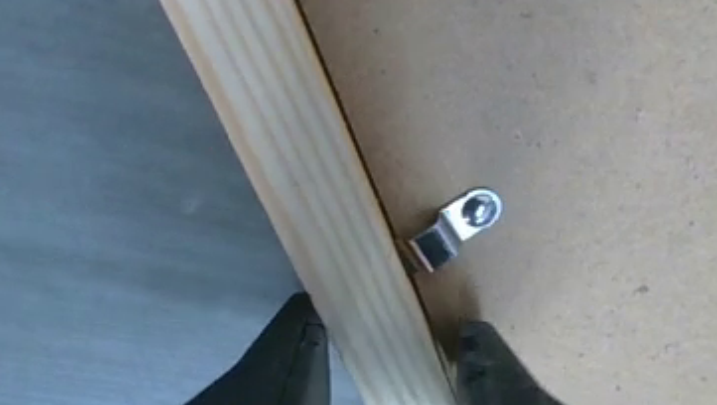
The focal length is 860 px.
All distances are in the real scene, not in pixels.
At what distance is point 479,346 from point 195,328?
5.5 centimetres

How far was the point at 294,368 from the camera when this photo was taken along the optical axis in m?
0.11

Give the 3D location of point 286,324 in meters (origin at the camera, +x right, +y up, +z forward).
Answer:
(-0.010, -0.018, 0.129)

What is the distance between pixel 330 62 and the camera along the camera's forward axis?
5.20 inches

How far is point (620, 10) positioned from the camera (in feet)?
0.44

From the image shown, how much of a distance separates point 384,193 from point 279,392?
0.05m

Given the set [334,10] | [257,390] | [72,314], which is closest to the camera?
[257,390]

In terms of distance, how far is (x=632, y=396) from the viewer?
0.17 m

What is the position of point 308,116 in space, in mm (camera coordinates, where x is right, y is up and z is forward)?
(-7, 13, 127)

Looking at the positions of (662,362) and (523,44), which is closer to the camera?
(523,44)

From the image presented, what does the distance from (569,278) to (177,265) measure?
70 millimetres

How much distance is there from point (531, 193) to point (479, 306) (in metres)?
0.02

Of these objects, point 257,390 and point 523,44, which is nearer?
point 257,390

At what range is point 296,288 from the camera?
153mm

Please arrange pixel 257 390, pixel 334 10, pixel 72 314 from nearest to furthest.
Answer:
pixel 257 390, pixel 334 10, pixel 72 314

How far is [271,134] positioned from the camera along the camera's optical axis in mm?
127

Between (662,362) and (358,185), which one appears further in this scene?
(662,362)

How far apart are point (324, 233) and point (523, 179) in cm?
3.6

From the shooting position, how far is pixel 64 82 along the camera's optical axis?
129mm

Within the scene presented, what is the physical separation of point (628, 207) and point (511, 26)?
0.04m

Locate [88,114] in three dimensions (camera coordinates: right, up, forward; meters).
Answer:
(-0.040, 0.013, 0.132)

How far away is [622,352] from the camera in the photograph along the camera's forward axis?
164mm

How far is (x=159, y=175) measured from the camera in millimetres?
139
